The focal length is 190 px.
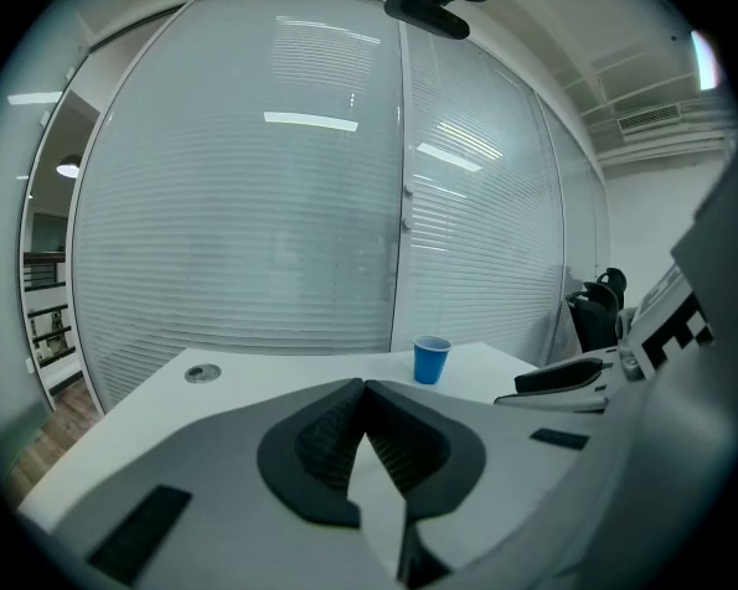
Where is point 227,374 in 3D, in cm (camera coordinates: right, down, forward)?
(-24.6, 14.5, 26.9)

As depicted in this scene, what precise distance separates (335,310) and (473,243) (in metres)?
0.48

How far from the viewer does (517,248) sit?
2.099 feet

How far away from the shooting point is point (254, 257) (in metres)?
0.38

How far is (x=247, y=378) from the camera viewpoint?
274 millimetres

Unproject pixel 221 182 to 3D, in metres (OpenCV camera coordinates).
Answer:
(-0.346, -0.260, 0.323)

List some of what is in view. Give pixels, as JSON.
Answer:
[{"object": "ceiling vent", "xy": [646, 119]}]

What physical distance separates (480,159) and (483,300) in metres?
0.51

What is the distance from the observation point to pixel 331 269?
0.44 metres

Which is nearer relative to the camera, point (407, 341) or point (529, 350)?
point (407, 341)

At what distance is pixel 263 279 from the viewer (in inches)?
15.53

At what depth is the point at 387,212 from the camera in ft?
1.50

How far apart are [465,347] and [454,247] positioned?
0.30 meters

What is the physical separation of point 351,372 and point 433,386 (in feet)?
0.51

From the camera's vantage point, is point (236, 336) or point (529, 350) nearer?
point (236, 336)

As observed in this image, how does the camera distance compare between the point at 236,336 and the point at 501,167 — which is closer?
the point at 236,336

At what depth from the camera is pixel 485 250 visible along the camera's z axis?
0.58 metres

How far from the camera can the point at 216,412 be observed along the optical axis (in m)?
0.18
